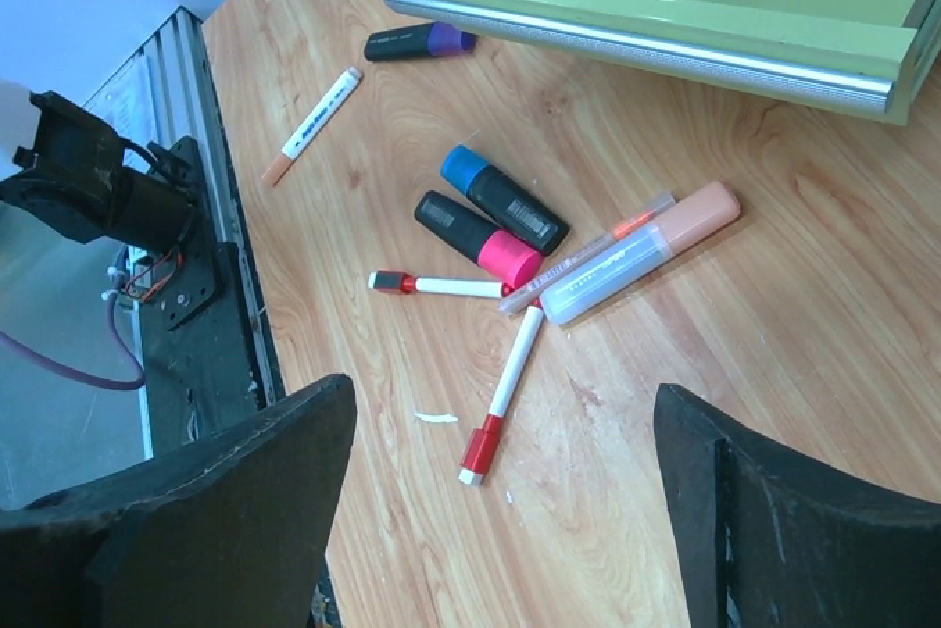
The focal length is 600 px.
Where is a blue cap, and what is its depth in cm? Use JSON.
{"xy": [464, 163], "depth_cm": 39.2}
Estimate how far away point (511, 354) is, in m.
0.348
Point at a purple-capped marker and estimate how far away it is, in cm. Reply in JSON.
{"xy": [435, 39], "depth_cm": 44.2}
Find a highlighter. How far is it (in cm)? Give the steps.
Pixel: (705, 211)
Edge pixels: (545, 311), (732, 194)
Size in the image = √((732 − 545)² + (311 − 194)²) = 221 px
Physical size ≈ 11.6 cm
Depth = focal length × physical size / size in the image = 600 × 11.6 / 221 = 31.5 cm
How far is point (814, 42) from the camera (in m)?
0.183
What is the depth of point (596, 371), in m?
0.329
